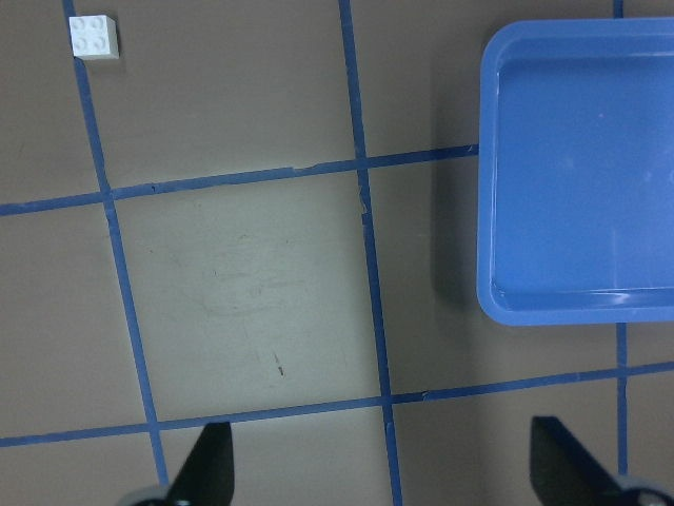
> How far is the surface at (462, 75) from me, looking through this camera?
17.3 in
> Along the camera's depth axis, how much farther is the surface at (458, 363) than the surface at (105, 17)?
3.0 in
> Give me the depth of the surface at (254, 304).
18.9 in
